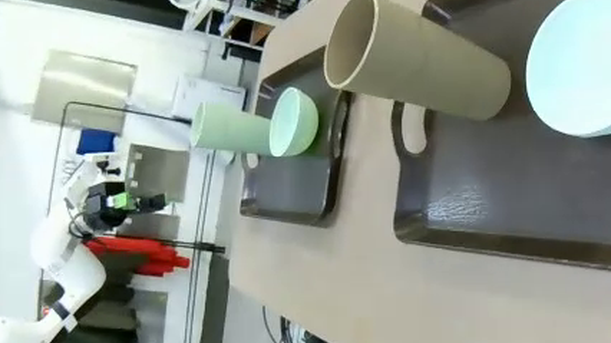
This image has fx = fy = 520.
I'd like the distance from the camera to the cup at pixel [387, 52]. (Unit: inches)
15.2
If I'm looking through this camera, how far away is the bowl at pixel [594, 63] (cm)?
33.7
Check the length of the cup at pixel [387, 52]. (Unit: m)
0.170
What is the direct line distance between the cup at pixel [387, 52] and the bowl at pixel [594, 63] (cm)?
15.6
